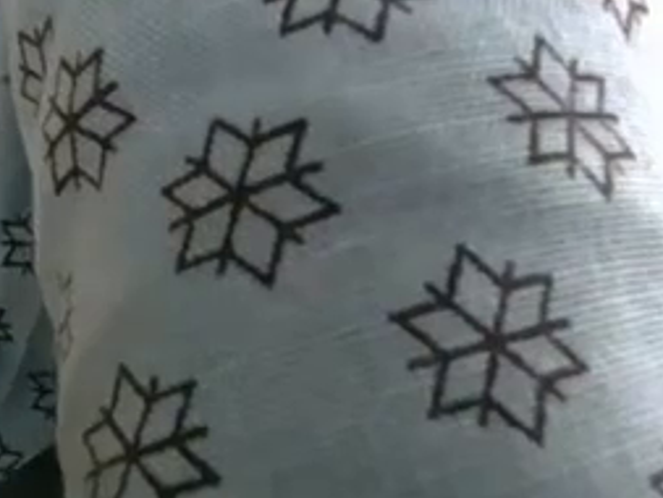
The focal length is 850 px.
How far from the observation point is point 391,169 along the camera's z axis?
0.191 ft

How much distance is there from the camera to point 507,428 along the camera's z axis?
5.4cm

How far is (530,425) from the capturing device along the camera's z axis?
0.179 ft

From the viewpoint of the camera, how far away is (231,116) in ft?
0.198

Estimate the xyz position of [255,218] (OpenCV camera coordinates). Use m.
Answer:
(-0.005, -0.002, 0.059)

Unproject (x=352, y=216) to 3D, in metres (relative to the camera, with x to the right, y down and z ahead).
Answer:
(0.001, -0.002, 0.058)

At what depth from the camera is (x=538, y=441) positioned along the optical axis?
54mm

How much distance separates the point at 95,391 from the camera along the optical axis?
6.1 centimetres

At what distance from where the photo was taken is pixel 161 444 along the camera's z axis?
0.186ft

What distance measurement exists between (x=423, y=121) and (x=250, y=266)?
0.051 ft

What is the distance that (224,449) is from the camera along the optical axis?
2.18 inches

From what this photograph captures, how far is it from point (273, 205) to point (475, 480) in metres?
0.022

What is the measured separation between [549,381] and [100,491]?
0.031 metres

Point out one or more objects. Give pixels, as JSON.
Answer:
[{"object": "teal cloth", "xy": [410, 491]}]
